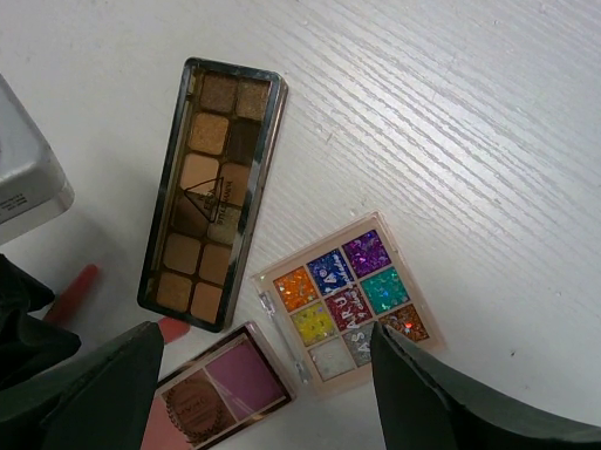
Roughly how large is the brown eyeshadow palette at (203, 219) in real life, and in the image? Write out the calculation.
Physical size: about 13.0 cm
Endpoints: (182, 319), (238, 65)
Size in the image = sqrt((238 - 182)^2 + (319 - 65)^2) = 260 px
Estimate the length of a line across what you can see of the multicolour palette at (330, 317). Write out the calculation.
Physical size: about 6.7 cm
Endpoints: (287, 340), (410, 277)
Size in the image = sqrt((410 - 287)^2 + (340 - 277)^2) = 138 px
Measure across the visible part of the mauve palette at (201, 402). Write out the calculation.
Physical size: about 4.5 cm
Endpoints: (179, 368), (224, 438)
Size in the image = sqrt((224 - 179)^2 + (438 - 368)^2) = 83 px
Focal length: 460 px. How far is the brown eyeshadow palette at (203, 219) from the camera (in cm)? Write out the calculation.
Depth = focal length * physical size / size in the image = 460 * 13.0 / 260 = 23.0 cm
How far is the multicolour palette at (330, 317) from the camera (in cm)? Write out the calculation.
Depth = focal length * physical size / size in the image = 460 * 6.7 / 138 = 22.3 cm
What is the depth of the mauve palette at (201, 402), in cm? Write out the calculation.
Depth = focal length * physical size / size in the image = 460 * 4.5 / 83 = 24.9 cm
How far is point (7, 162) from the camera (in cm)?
11.6
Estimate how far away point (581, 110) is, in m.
0.188
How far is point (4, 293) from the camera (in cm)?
15.3
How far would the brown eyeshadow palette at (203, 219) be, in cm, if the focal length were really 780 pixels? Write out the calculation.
Depth = focal length * physical size / size in the image = 780 * 13.0 / 260 = 39.0 cm
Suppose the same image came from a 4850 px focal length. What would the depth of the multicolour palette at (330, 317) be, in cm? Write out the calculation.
Depth = focal length * physical size / size in the image = 4850 * 6.7 / 138 = 235.5 cm
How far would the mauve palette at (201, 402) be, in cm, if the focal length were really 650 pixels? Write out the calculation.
Depth = focal length * physical size / size in the image = 650 * 4.5 / 83 = 35.2 cm
